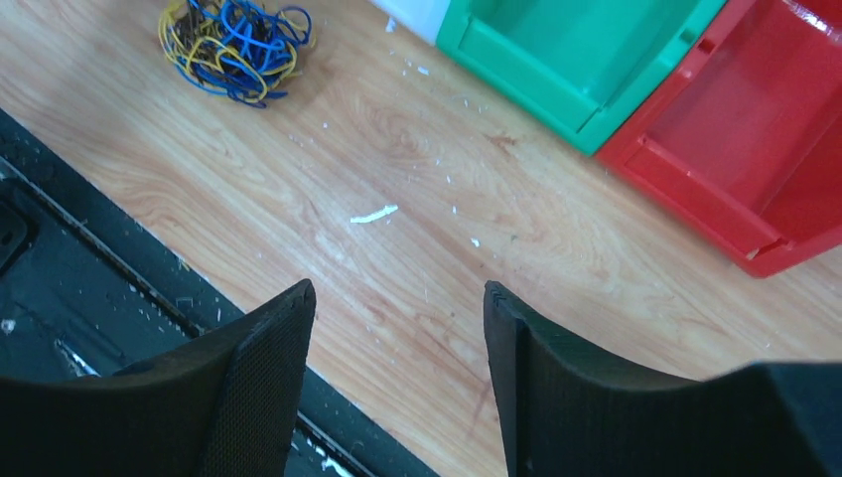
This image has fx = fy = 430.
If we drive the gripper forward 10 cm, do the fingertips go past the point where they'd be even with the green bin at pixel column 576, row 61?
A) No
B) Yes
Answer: A)
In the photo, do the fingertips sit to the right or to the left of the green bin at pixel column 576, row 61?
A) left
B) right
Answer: A)
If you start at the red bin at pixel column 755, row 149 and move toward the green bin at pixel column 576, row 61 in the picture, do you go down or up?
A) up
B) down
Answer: A)
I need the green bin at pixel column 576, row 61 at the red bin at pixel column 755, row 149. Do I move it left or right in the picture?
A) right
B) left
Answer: A)
